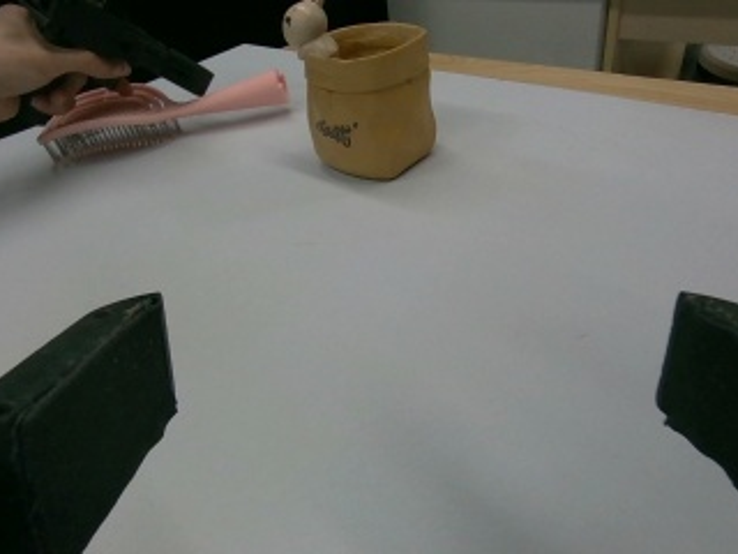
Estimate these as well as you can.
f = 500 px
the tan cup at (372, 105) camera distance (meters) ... 0.287
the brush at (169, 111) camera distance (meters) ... 0.425
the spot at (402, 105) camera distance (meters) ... 0.293
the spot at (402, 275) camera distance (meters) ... 0.244
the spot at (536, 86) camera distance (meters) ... 0.404
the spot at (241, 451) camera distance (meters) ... 0.182
